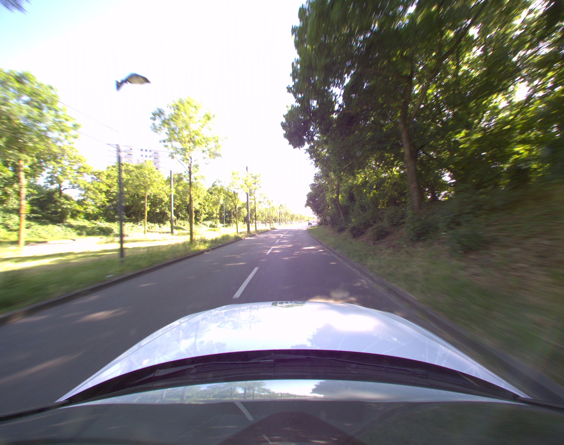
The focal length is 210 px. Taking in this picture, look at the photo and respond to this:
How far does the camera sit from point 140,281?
561cm

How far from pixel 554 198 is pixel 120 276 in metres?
11.0

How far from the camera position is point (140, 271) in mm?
6257

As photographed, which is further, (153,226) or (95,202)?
(153,226)

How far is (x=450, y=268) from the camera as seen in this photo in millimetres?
4718

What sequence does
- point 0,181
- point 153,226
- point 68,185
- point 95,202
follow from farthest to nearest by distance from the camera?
point 153,226
point 95,202
point 68,185
point 0,181

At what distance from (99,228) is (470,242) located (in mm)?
36500

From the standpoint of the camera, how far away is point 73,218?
27.2 meters

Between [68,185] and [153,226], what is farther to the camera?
[153,226]

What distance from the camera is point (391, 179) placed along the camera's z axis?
53.8ft

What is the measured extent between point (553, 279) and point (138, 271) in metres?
9.04

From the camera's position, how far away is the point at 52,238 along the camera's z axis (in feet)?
70.8

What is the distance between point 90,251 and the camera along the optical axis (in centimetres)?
1079

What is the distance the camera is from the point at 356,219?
15.2m

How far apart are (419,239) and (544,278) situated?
13.3 ft

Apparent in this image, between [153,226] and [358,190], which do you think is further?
[153,226]

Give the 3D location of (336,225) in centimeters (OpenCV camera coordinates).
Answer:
(457, 41, 1894)

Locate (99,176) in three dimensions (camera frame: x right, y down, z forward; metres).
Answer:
(-22.61, -5.41, 25.59)

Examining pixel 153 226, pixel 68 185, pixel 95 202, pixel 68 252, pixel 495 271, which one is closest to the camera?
pixel 495 271

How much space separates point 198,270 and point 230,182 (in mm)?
18099

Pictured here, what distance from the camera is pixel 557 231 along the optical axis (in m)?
4.01

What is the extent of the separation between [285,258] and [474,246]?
6.15 meters

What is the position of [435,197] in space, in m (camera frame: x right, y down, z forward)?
(10.19, -1.62, 14.33)
